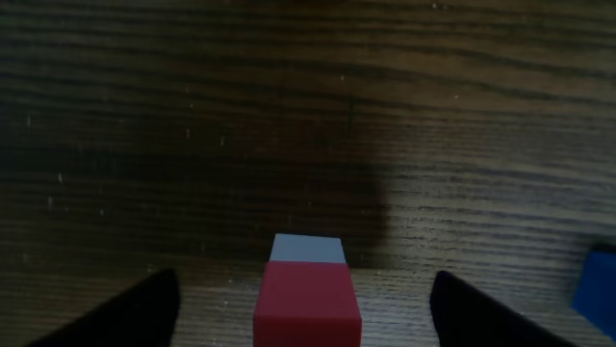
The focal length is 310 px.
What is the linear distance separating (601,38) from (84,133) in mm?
189

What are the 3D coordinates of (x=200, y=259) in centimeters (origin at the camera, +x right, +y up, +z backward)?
(-4.1, -3.5, -12.7)

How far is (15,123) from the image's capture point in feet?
0.384

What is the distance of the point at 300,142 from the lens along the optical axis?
117 millimetres

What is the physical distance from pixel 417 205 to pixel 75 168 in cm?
13.3

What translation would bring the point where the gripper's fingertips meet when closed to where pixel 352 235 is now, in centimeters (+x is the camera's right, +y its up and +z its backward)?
(2.0, 1.1, -2.8)

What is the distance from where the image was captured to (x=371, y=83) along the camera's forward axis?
0.368ft

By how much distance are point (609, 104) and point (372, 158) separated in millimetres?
87

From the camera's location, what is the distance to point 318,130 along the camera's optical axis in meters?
0.116

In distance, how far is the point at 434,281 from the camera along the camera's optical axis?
0.121 m

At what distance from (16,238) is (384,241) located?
0.490 feet

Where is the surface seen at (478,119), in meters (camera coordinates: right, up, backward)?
(0.065, 0.020, -0.114)

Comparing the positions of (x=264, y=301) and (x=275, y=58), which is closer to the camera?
(x=264, y=301)

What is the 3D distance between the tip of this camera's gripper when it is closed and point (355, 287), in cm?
4.0

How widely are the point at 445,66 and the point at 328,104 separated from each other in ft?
0.142

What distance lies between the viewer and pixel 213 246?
126 millimetres

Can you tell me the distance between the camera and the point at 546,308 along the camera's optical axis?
0.129 meters

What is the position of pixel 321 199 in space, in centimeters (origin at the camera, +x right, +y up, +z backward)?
(0.8, -1.0, -12.1)

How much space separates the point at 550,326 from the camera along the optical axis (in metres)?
0.131

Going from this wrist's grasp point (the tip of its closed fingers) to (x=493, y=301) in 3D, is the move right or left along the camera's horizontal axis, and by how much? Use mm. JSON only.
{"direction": "right", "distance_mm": 47}

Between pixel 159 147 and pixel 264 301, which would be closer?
pixel 264 301

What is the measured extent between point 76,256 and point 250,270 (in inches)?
2.84

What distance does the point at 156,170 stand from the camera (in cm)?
12.0

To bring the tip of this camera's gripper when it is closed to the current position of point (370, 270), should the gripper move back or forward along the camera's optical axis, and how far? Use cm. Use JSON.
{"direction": "forward", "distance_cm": 3.0}
